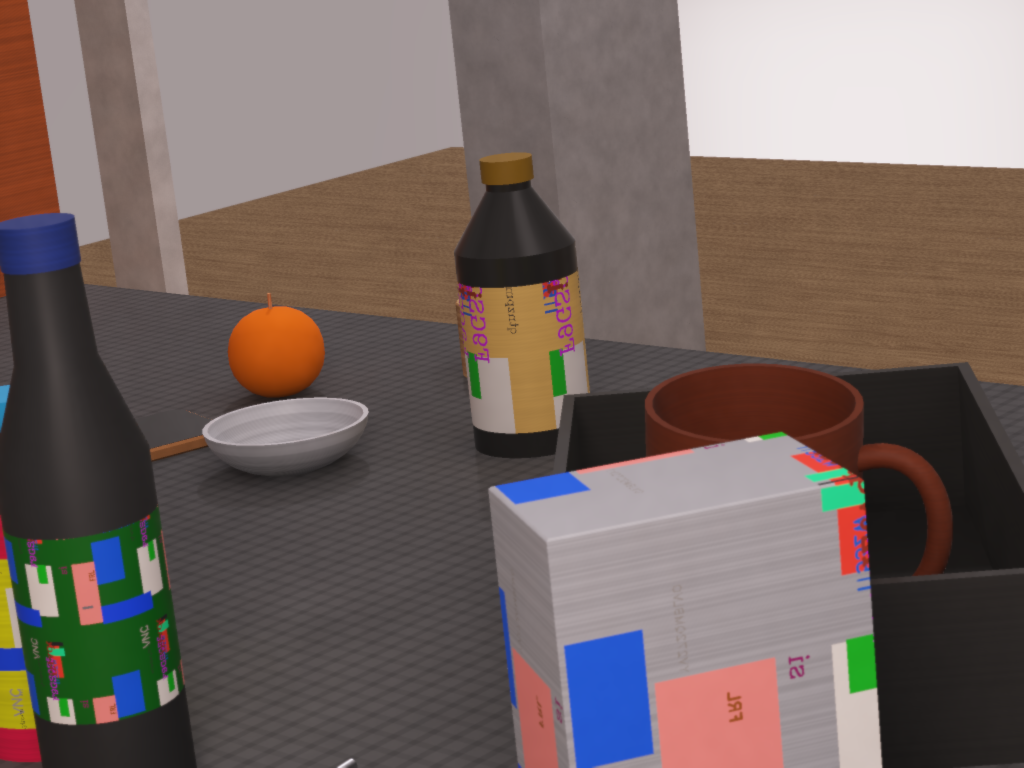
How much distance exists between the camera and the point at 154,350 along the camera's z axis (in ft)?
5.408

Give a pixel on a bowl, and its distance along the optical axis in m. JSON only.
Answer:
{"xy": [287, 428], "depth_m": 1.356}

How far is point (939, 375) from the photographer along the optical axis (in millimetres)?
1106

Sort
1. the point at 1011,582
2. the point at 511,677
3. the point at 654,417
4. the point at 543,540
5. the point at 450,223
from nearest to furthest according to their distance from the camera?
the point at 543,540 < the point at 511,677 < the point at 1011,582 < the point at 654,417 < the point at 450,223

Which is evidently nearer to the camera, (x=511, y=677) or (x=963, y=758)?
(x=511, y=677)

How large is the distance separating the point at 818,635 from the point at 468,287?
0.612 metres

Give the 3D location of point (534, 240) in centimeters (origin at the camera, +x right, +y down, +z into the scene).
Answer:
(1.3, -8.0, 126.3)

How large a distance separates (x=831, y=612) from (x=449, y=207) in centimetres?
569.0

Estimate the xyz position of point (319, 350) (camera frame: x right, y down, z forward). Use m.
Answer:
(-0.125, -0.022, 1.467)

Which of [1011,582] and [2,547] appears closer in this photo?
[1011,582]

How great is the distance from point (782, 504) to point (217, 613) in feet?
1.554

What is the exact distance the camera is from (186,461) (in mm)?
1354

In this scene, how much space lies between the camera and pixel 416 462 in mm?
1303

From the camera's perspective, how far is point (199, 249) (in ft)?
20.051

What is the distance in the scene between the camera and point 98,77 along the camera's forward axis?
2.615 m

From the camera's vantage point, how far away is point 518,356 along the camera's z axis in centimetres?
127.3

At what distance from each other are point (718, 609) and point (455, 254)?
0.629m

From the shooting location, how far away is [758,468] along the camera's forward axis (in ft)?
2.310
